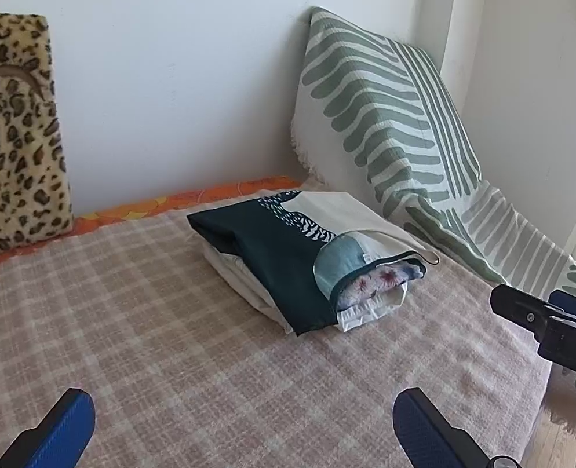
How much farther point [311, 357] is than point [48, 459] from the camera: 28 cm.
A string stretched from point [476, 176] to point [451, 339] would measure 77 cm.
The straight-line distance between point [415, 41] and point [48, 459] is 133 cm.
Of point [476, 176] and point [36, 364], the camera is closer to point [36, 364].
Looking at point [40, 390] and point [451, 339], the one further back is point [451, 339].
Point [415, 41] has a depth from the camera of 105 cm.
